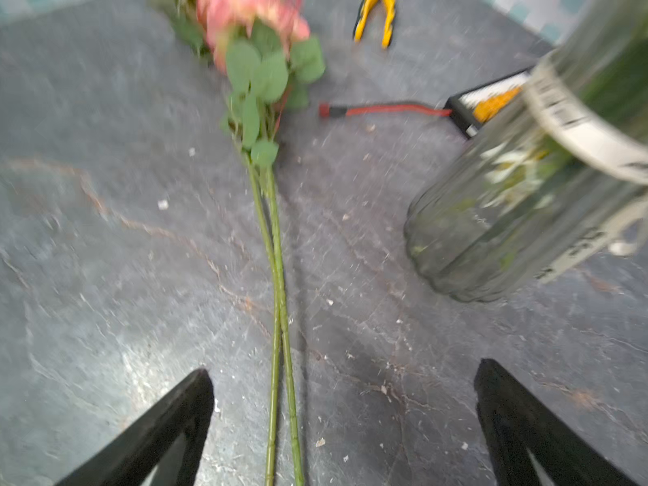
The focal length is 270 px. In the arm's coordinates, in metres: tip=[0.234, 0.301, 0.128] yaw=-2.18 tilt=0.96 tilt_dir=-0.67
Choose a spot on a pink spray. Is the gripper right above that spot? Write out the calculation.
Pink spray: pixel (278, 274)
Going straight down, the gripper lands at: (325, 391)
Gap right in the image: about -0.041 m
Gap up in the image: about 0.078 m
Image right, in the arm's axes = (cos(yaw), sin(yaw)) = (cos(-2.18), sin(-2.18)) = (-0.572, -0.820)
Image up, in the arm's axes = (-sin(yaw), cos(yaw)) = (0.820, -0.572)
Move = gap right * image right + gap up * image up = -0.041 * (-0.572, -0.820) + 0.078 * (0.820, -0.572) = (0.087, -0.011) m
Target = tip + move = (0.234, 0.301) + (0.087, -0.011) = (0.321, 0.290) m
Length of the move = sqrt(0.087^2 + (-0.011)^2) = 0.088 m
Lined up (within 0.02 m)? 0.088 >= 0.02, so no
